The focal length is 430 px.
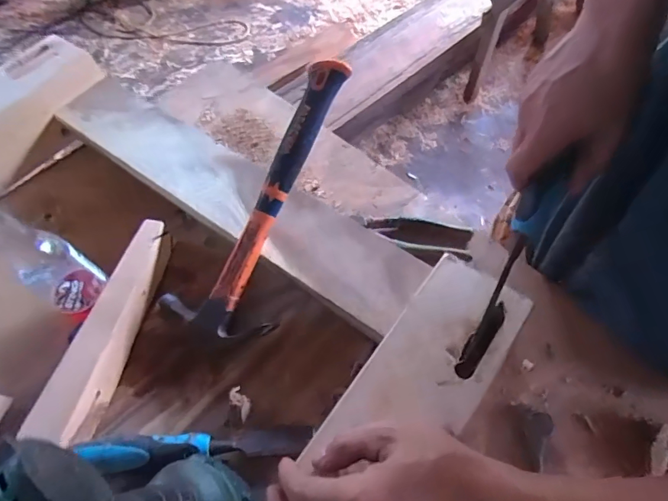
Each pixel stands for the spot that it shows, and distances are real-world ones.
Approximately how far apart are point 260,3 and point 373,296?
2.431 metres

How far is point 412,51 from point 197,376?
1.560 meters

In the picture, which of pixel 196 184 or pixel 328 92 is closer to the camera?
pixel 328 92

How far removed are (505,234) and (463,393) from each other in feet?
1.044

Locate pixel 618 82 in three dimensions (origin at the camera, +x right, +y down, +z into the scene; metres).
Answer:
(0.196, -0.116, 0.285)

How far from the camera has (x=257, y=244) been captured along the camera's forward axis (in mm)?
454

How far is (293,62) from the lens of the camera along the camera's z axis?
6.389ft

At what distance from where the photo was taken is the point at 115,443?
0.408 meters

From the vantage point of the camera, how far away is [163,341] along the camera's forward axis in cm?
47.9

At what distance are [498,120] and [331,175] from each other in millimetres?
1320

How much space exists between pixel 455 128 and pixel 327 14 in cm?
107.4

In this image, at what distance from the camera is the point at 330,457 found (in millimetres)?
301

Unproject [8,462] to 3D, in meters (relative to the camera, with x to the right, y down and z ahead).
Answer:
(-0.128, 0.083, 0.181)

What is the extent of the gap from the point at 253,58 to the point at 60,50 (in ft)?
5.417

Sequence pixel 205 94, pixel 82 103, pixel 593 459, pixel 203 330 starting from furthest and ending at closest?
pixel 205 94
pixel 82 103
pixel 203 330
pixel 593 459

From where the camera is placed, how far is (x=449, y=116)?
177.6 cm

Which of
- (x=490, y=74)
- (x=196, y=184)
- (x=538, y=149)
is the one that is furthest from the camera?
(x=490, y=74)

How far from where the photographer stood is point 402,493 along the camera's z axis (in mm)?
265

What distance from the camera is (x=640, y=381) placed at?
0.414 m

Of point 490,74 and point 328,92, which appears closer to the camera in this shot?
point 328,92

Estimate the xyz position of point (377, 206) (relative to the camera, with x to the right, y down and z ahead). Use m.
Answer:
(0.056, -0.055, 0.544)

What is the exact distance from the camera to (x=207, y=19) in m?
2.352

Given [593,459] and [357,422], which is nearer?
[357,422]
